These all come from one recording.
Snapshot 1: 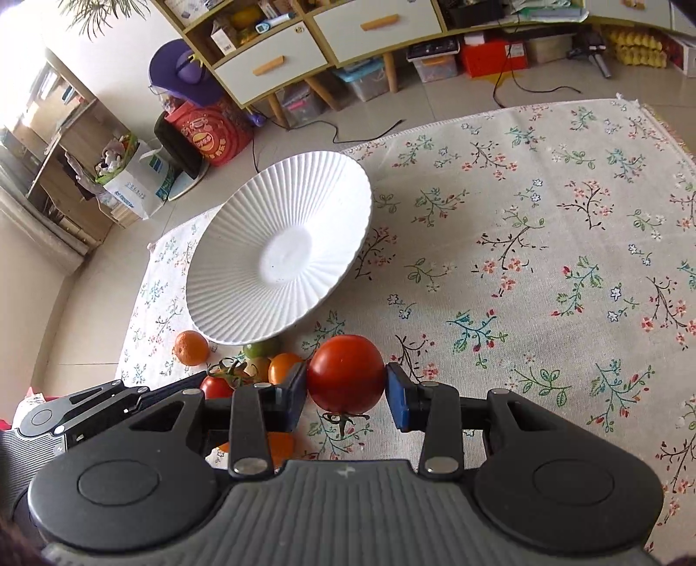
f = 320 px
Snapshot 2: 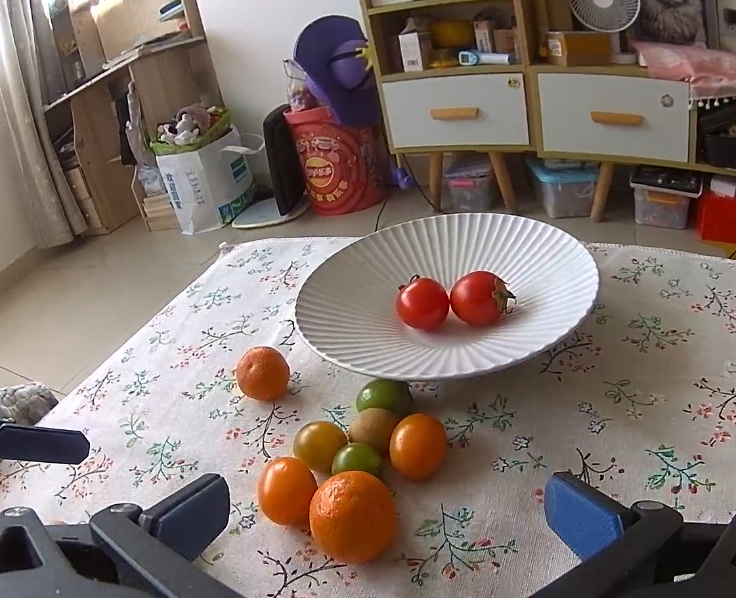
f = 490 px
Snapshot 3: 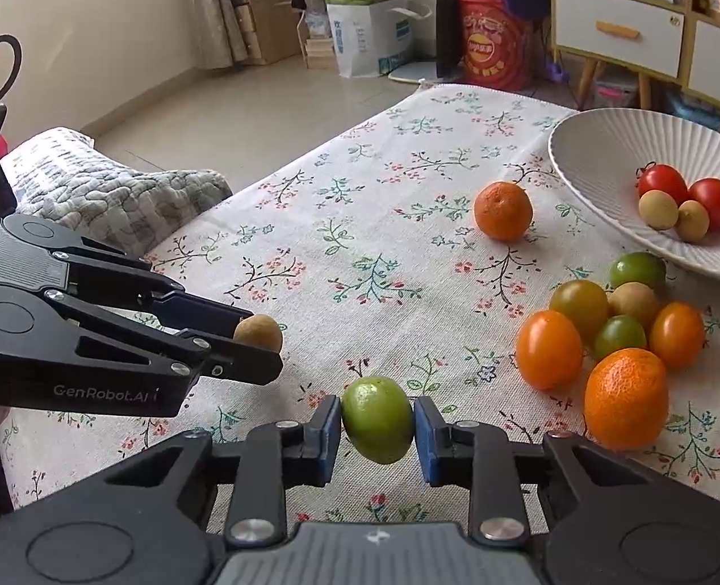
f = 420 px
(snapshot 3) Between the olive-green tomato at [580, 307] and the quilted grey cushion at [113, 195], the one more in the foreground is the olive-green tomato.
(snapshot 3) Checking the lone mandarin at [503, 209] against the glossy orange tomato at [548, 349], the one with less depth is the glossy orange tomato.
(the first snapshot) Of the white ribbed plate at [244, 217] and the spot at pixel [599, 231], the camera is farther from the white ribbed plate at [244, 217].
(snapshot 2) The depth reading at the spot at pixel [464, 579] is 0.18 m.
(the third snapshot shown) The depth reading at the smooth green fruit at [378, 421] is 0.12 m.
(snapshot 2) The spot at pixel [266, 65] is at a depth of 1.53 m.
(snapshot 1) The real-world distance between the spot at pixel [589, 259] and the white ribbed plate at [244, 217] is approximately 0.33 m.
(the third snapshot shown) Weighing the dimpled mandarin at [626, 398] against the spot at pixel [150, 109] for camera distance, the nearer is the dimpled mandarin at [626, 398].
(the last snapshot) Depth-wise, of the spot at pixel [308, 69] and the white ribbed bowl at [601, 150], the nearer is the white ribbed bowl at [601, 150].
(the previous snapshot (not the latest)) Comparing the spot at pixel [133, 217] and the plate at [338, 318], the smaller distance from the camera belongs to the plate at [338, 318].
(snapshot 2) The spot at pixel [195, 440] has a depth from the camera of 0.30 m.
